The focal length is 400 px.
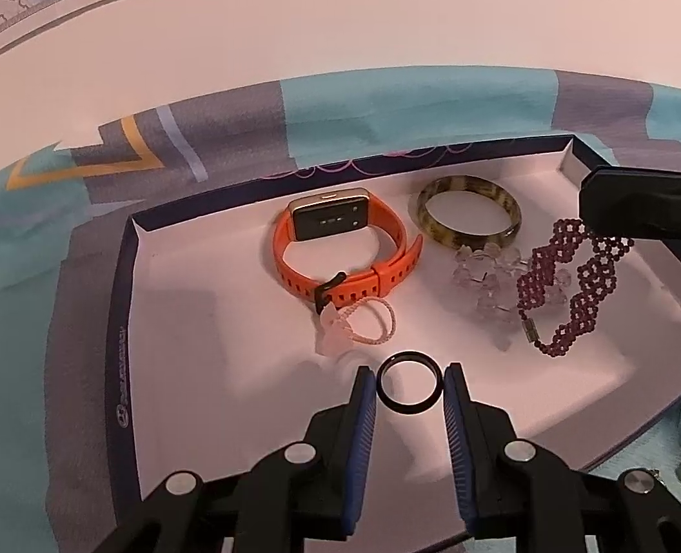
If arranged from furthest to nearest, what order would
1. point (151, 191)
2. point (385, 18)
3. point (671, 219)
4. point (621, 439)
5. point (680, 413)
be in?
point (151, 191)
point (385, 18)
point (680, 413)
point (621, 439)
point (671, 219)

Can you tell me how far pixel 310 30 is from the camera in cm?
25.0

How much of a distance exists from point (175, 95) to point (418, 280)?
0.224 m

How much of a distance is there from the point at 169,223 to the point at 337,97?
15.5cm

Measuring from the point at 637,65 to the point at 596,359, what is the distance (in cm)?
39.2

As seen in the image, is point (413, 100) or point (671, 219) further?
point (413, 100)

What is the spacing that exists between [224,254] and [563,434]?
0.608 ft

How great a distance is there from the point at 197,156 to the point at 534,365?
0.864 ft

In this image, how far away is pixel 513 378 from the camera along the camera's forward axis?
154 mm

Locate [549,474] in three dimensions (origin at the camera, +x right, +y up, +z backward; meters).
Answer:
(0.040, -0.040, -0.063)

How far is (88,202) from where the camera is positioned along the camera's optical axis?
269 mm

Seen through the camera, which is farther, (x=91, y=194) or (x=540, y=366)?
(x=91, y=194)

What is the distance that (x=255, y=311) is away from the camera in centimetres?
18.3

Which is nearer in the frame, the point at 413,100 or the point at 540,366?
the point at 540,366

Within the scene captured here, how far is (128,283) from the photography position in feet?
0.568

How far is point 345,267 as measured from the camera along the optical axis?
19.9cm

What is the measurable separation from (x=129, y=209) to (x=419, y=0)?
0.851ft

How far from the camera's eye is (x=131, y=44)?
21.8 cm

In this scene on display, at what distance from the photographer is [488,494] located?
6.6 centimetres

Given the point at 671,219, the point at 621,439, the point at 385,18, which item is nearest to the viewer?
the point at 671,219

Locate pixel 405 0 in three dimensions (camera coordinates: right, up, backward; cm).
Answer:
(4.0, 20.9, -24.4)

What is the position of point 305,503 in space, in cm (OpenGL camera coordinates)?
(-0.8, -4.4, -6.8)

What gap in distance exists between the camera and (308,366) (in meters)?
0.164
